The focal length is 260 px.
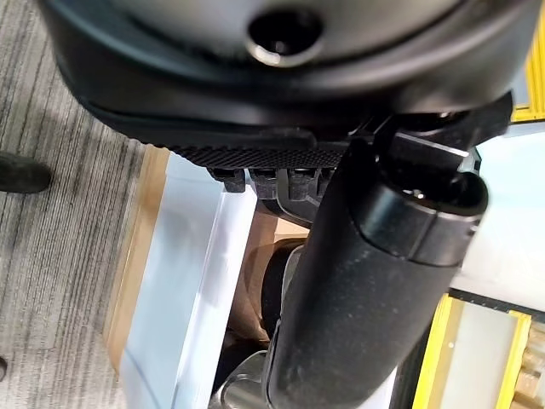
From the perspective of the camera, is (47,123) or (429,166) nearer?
(429,166)

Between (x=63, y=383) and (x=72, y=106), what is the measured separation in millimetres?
548

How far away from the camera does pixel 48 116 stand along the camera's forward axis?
45.8 centimetres

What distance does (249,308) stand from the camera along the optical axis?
366mm

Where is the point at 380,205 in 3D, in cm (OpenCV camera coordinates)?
(2.3, -0.3, 6.4)

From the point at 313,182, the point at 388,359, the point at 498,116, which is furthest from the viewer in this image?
the point at 313,182

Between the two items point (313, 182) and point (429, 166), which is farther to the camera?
point (313, 182)

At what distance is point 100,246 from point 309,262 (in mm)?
597

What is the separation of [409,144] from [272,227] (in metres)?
0.316

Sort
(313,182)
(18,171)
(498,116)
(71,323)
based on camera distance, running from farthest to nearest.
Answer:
(71,323), (18,171), (313,182), (498,116)

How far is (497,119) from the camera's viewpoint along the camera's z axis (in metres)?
0.058

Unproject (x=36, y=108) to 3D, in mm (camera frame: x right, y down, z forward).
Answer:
(-438, -189, 447)

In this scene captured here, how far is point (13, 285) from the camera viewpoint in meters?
0.456

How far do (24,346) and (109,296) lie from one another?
0.155 meters

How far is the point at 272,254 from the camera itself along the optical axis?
36.5 cm

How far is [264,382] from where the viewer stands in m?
0.110

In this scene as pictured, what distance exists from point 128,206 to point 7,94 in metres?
0.262

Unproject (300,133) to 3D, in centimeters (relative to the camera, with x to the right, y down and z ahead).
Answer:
(0.4, -2.1, 6.4)

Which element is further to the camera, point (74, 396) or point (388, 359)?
point (74, 396)

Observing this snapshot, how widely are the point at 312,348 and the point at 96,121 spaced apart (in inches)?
23.90

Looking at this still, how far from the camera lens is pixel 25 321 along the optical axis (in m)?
0.472

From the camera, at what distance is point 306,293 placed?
8.5 centimetres

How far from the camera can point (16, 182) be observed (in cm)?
41.9
